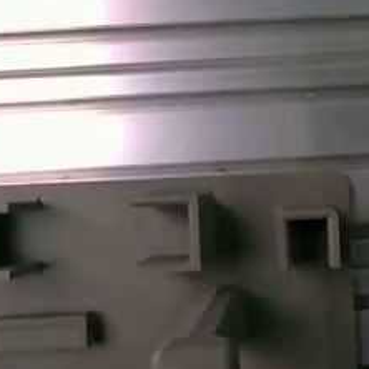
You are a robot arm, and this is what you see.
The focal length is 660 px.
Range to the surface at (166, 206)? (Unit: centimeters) about 36.7 centimeters
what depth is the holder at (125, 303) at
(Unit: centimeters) about 37.6 centimeters
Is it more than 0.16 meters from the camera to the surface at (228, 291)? yes
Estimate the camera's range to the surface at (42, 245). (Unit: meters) about 0.384 meters
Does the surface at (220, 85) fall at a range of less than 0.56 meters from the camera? yes
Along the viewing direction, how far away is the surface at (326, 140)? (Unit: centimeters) about 36.6 centimeters
